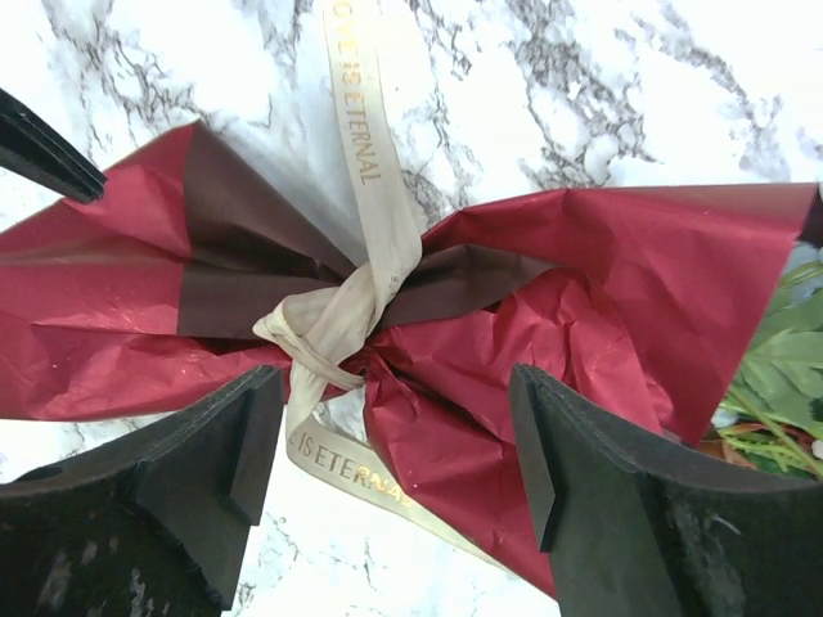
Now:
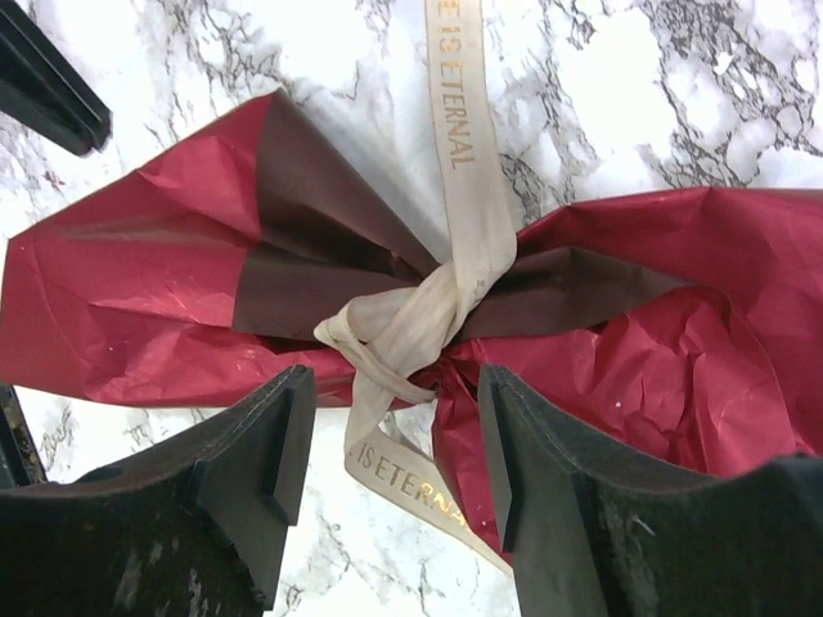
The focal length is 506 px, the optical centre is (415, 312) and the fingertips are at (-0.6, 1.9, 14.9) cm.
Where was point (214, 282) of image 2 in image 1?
[155, 295]
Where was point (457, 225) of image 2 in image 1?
[370, 232]
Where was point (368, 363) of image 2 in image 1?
[305, 353]
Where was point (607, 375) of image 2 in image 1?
[504, 348]
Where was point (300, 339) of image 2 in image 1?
[240, 339]
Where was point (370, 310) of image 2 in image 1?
[302, 307]
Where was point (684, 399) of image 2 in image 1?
[565, 359]
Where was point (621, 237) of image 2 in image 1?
[505, 233]
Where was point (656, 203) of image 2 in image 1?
[529, 204]
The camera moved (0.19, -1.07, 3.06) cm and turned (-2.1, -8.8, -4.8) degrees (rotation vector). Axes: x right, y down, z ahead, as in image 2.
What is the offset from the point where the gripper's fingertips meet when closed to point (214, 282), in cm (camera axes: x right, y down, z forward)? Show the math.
Match in image 1: (155, 295)
Lens distortion: small
Corrected for the turn = (155, 295) rotated by (2.1, 8.8, 4.8) degrees = (249, 261)
Parallax in x = 249 - 214 = 35 px
Pixels from centre = 249 - 415 = -166 px
Depth = (focal length * move right - pixels from centre * move ahead) / parallax = (506 * 0.19 - (-166) * 3.06) / 35 = (96.14 - (-507.96)) / 35 = 604.1 / 35 = 17.3 cm
Right of the camera = (x - centre x) * depth / focal length = (214 - 415) * 17.3 / 506 = -6.9 cm
Down from the camera = (y - centre y) * depth / focal length = (282 - 312) * 17.3 / 506 = -1.0 cm
From the fingertips = (right, down, depth) - fingertips = (-6.9, -1.0, 17.3) - (-0.6, 1.9, 14.9) = (-6.3, -2.9, 2.4) cm
Between the fingers? no
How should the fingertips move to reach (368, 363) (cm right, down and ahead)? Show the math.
Match in image 1: (305, 353)
Lens distortion: small
Corrected for the turn = (305, 353) rotated by (2.1, 8.8, 4.8) degrees = (382, 328)
Parallax in y = 328 - 363 = -35 px
Pixels from centre = 328 - 312 = 16 px
Depth = (focal length * move down - pixels from centre * move ahead) / parallax = (506 * (-1.07) - 16 * 3.06) / (-35) = (-541.42 - 48.96) / (-35) = -590.38 / (-35) = 16.9 cm
Right of the camera = (x - centre x) * depth / focal length = (368 - 415) * 16.9 / 506 = -1.6 cm
Down from the camera = (y - centre y) * depth / focal length = (363 - 312) * 16.9 / 506 = 1.7 cm
From the fingertips = (right, down, depth) - fingertips = (-1.6, 1.7, 16.9) - (-0.6, 1.9, 14.9) = (-1.0, -0.2, 2.0) cm
Between the fingers? maybe
